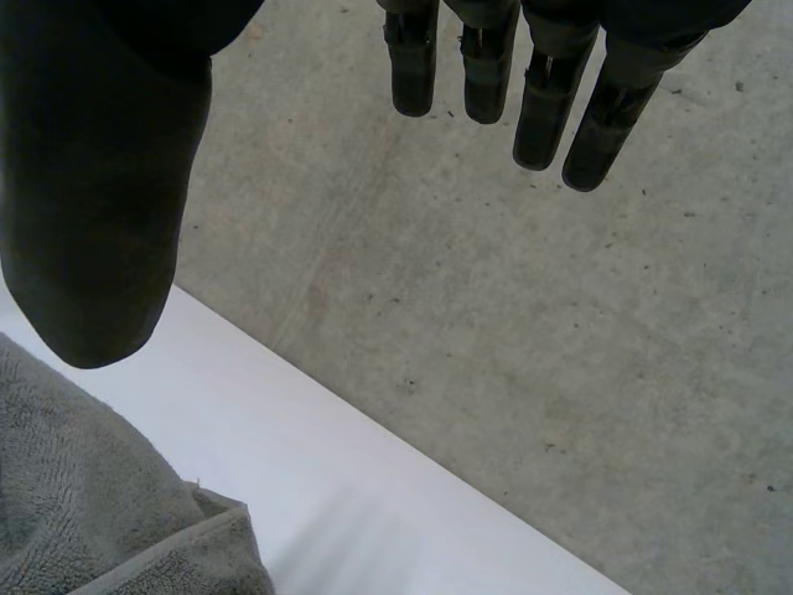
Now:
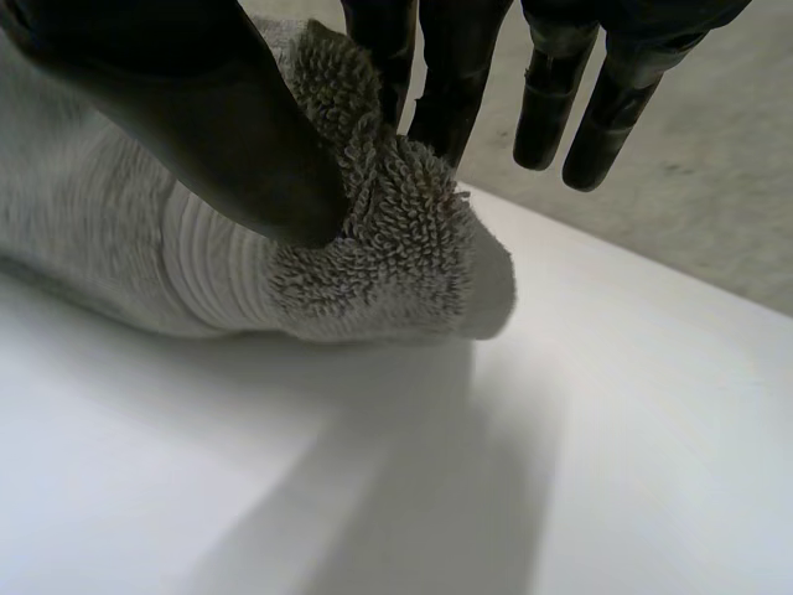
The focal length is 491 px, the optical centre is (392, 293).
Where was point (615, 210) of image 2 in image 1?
[500, 471]
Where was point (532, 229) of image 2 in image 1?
[425, 486]
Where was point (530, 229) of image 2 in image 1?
[423, 486]
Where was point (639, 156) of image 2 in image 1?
[524, 430]
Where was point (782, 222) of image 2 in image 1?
[633, 512]
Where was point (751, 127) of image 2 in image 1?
[611, 427]
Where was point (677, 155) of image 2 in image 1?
[553, 436]
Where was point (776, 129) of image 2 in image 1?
[628, 434]
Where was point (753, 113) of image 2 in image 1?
[613, 417]
